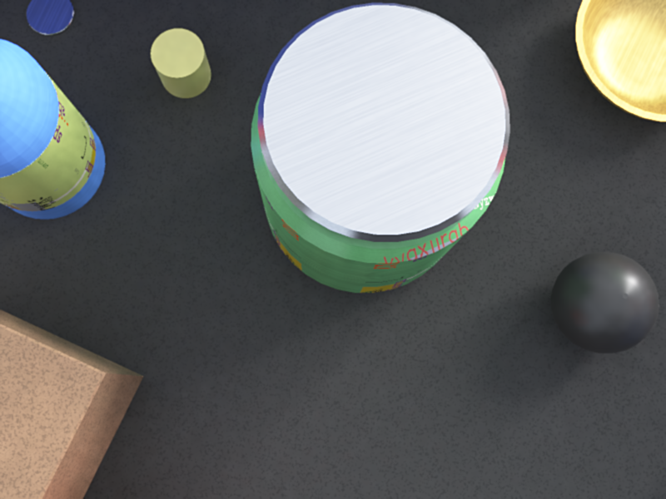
| the coin at (50, 16)/the ball at (604, 303) closer to camera | the ball |
| less depth (the cylinder at (181, 62) vs the jar at (377, 144)) | the jar |
| estimated 3D distance, the jar at (377, 144) to the cylinder at (181, 62) | 129 mm |
| the ball at (604, 303) distance from the coin at (50, 16) | 281 mm |
| which nearer point (459, 18) or point (350, 211) | point (350, 211) |
| lens-to-point (639, 279) distance | 289 mm |
